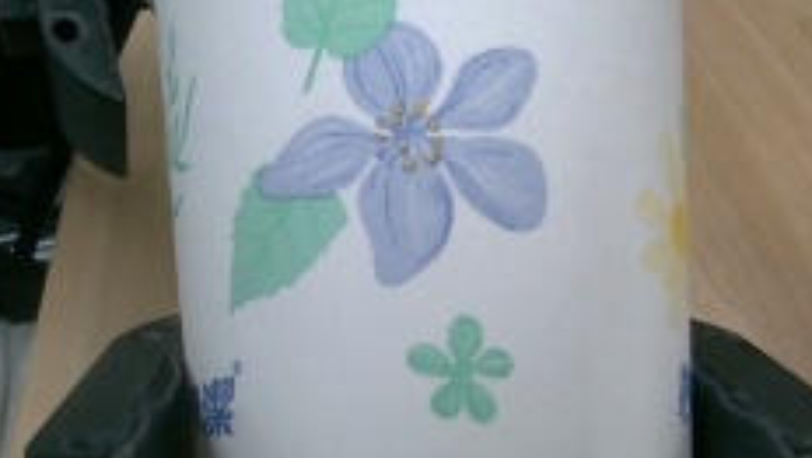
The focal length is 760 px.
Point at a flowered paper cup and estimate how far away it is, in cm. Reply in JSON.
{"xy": [425, 96], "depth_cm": 6.9}
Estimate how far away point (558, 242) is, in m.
0.070
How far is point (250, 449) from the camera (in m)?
0.076
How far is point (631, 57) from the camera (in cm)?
7.3
